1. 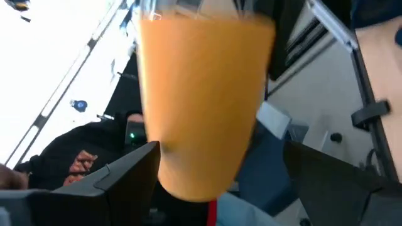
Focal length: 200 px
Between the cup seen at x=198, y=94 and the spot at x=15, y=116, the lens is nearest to the cup seen at x=198, y=94.
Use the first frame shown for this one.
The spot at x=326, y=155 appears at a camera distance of 8.4 cm.
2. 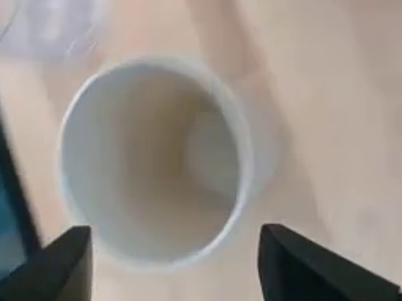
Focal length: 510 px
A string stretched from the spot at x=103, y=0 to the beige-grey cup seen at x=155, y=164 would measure 12.3 cm.
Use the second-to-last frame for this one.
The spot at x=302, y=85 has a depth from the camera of 186.2 cm.
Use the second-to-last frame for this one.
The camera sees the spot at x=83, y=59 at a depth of 262.5 cm.
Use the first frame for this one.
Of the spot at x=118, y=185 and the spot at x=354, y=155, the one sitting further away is the spot at x=354, y=155.
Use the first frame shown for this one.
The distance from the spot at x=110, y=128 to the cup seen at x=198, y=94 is 63.0 cm.
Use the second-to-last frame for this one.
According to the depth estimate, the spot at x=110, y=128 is 65.2 cm from the camera.
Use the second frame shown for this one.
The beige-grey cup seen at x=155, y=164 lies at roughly 25.7 cm from the camera.
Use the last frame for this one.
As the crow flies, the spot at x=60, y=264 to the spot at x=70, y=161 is 13.2 cm.
